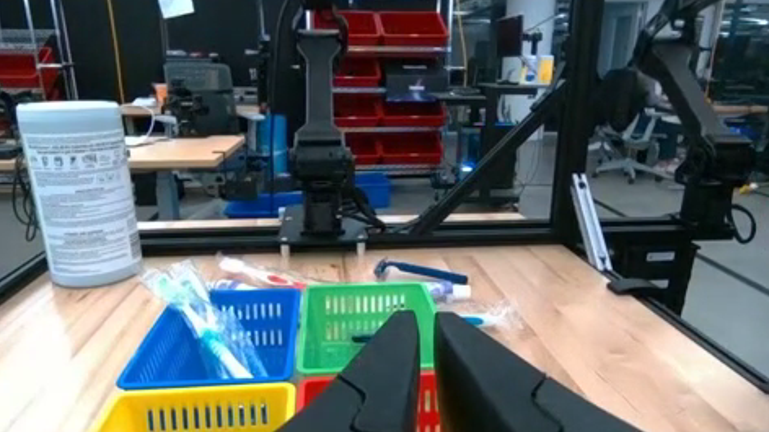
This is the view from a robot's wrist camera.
**Question:** Tell the distance of the fingers tips to the blue basket at (x=170, y=364). Answer in a sentence.
**Answer:** From the fingertips, the distance to the blue basket at (x=170, y=364) comes to 13.5 in.

**Question:** Before grasping the yellow basket at (x=224, y=411), should you move the gripper right? Write 1 for yes and 0 for no.
**Answer:** 0

**Question:** find the forward offset of the yellow basket at (x=224, y=411) from the fingertips along the gripper's pointing direction
Answer in a sentence.
**Answer:** Along the gripper's pointing direction, the yellow basket at (x=224, y=411) lies ahead of the fingertips by 7.1 in.

